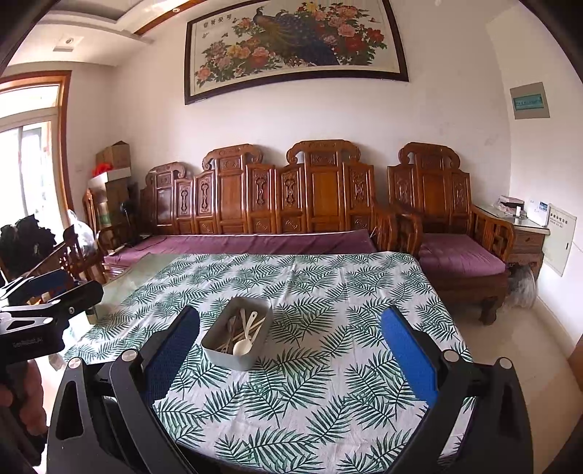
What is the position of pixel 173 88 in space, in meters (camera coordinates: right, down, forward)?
(-1.064, -1.444, 1.467)

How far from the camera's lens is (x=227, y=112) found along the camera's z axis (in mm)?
1497

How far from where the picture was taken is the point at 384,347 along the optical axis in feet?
1.48

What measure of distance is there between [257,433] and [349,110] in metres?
1.73

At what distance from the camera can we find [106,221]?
61.68 inches

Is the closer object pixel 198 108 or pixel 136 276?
pixel 136 276

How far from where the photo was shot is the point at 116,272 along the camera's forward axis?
4.574 ft

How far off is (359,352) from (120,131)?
9.276ft

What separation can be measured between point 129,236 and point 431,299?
2.18 metres

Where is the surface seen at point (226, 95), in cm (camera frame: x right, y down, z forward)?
(-50.2, -119.6, 144.1)

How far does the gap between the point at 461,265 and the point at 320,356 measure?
920 millimetres

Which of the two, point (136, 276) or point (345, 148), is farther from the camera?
point (345, 148)

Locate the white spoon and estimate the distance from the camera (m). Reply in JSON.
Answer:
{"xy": [242, 346], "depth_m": 0.440}

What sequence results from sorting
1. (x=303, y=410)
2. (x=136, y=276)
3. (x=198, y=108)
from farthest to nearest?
1. (x=198, y=108)
2. (x=136, y=276)
3. (x=303, y=410)

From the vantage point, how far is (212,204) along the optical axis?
5.539 ft

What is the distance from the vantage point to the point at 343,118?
1374mm

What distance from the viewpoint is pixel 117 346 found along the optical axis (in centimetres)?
45.3

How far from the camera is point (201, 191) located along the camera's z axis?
1695mm
